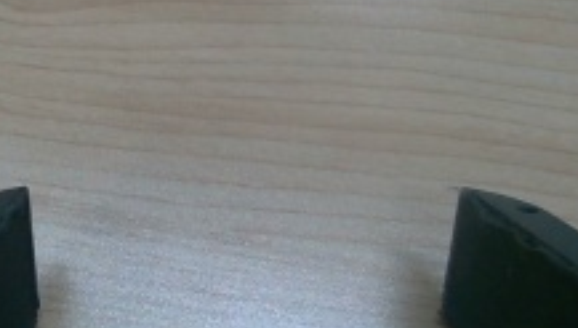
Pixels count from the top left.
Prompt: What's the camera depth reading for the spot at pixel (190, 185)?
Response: The spot at pixel (190, 185) sits 4.5 inches from the camera.

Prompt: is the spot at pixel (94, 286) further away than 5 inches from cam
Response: No

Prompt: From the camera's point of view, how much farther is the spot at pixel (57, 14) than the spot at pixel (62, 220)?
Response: The range offset of the spot at pixel (57, 14) beyond the spot at pixel (62, 220) is 1.1 inches.

